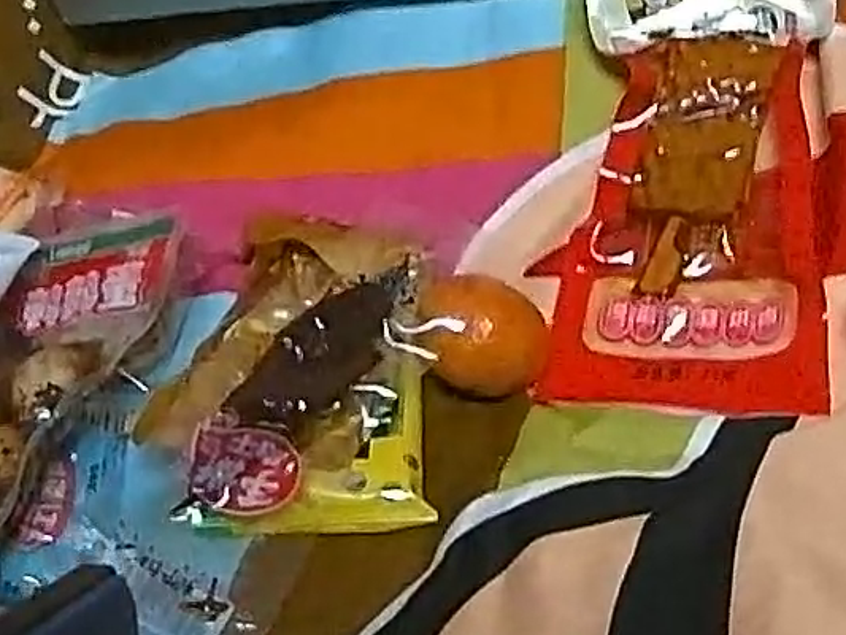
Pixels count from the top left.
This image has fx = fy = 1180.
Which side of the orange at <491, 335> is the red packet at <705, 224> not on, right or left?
Left
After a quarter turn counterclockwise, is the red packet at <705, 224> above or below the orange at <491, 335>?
Above
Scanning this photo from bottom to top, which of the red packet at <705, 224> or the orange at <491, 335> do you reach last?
The red packet
